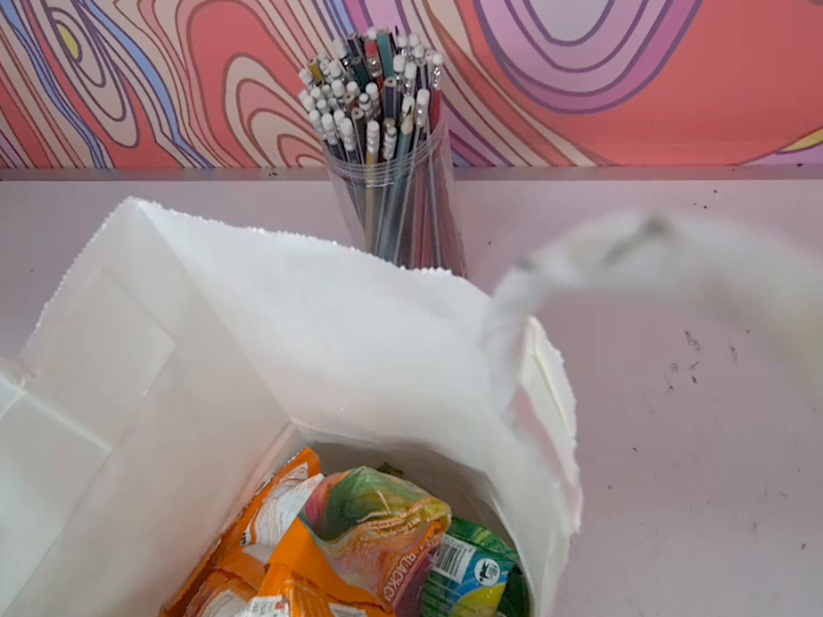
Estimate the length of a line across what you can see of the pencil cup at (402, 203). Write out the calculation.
Actual size ~ 7.7 cm
Edges: (343, 211), (451, 198)
Size in the image = sqrt((451 - 343)**2 + (211 - 198)**2) = 109 px
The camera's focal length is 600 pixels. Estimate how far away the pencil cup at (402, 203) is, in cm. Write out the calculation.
Distance = focal length * actual size / size in the image = 600 * 7.7 / 109 = 42.4 cm
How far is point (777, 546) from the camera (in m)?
0.349
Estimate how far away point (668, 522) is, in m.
0.367
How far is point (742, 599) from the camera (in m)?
0.338
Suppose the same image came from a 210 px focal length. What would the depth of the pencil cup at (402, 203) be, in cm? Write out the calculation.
Distance = focal length * actual size / size in the image = 210 * 7.7 / 109 = 14.8 cm
